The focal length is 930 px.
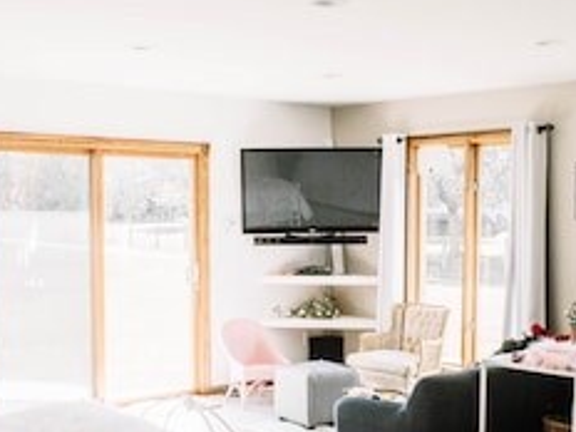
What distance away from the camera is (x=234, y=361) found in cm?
726

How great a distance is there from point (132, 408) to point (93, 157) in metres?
1.90

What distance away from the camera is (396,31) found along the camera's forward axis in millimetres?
4740

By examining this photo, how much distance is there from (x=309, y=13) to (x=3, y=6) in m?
1.35

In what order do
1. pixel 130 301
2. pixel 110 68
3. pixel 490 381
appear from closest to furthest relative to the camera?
1. pixel 490 381
2. pixel 110 68
3. pixel 130 301

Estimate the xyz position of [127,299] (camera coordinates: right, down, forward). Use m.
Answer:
(-1.23, 0.65, 7.23)

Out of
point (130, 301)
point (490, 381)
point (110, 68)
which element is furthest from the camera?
point (130, 301)

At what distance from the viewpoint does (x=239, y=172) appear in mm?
7717

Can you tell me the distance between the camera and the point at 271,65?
19.5 ft

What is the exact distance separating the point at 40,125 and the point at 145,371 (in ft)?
6.72

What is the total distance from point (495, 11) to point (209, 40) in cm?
159

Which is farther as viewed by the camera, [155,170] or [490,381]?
[155,170]

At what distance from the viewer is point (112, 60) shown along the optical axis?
19.1ft

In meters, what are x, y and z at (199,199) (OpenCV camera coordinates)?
(-0.70, -0.12, 7.58)

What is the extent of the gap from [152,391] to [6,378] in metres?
1.18

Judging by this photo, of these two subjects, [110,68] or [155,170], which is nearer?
[110,68]

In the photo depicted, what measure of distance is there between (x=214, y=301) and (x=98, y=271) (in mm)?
1055

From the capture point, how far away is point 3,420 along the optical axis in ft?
10.8

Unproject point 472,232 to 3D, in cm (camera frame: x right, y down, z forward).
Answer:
(146, 13, 722)

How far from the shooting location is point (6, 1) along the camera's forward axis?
4153 mm

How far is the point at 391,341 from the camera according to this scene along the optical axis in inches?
282

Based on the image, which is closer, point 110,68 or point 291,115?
point 110,68

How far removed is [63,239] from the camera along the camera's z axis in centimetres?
690
